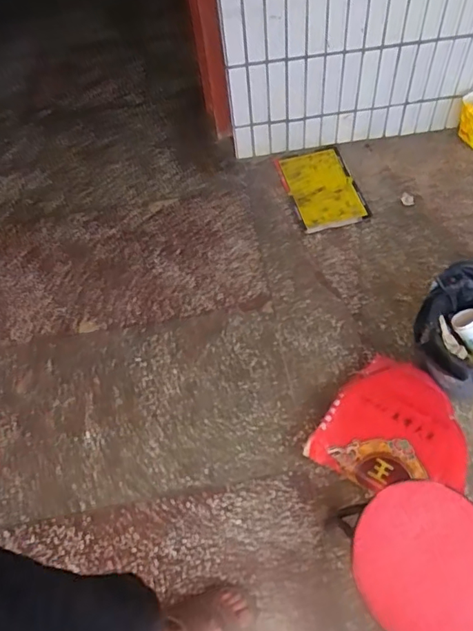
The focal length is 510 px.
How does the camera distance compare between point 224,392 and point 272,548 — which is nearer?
point 272,548

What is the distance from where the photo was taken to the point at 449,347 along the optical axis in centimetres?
123.4

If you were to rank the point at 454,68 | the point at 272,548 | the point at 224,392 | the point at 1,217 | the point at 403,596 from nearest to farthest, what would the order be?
the point at 403,596, the point at 272,548, the point at 224,392, the point at 454,68, the point at 1,217

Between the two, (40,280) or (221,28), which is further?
(40,280)

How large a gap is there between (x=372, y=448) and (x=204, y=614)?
20.66 inches

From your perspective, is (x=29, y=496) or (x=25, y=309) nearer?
(x=29, y=496)

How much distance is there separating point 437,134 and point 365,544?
61.25 inches

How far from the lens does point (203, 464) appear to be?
1.390 metres

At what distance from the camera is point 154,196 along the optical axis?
1.879 metres

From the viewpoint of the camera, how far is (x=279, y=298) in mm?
1615

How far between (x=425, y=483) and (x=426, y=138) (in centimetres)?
139.1

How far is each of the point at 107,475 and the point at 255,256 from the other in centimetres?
79.2

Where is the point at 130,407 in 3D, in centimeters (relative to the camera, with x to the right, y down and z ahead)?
(-29.0, 25.0, 148.1)

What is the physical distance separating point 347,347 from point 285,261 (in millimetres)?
364

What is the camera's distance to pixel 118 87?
6.961ft

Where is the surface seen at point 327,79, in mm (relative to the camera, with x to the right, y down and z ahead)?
(317, -819, 1660)

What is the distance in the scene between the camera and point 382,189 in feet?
5.852

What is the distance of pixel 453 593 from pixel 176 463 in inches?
28.05

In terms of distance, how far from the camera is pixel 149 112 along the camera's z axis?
6.945 ft

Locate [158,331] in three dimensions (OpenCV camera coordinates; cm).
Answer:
(-23.3, 4.2, 158.9)

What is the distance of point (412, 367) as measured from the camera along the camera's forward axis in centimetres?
136.1

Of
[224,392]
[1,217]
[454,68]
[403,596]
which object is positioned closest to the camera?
[403,596]

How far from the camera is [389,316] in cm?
154.1
